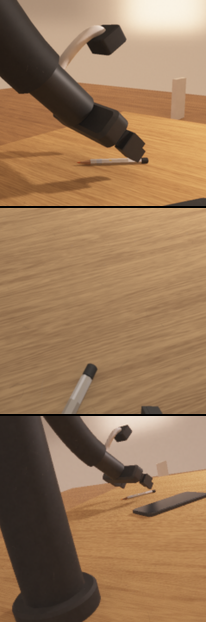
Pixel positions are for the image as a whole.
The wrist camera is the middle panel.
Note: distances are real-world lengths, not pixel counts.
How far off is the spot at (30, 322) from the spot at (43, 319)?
Around 1.2 centimetres
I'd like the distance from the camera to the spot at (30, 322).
Around 18.8 centimetres
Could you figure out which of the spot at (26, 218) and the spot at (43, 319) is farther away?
The spot at (26, 218)
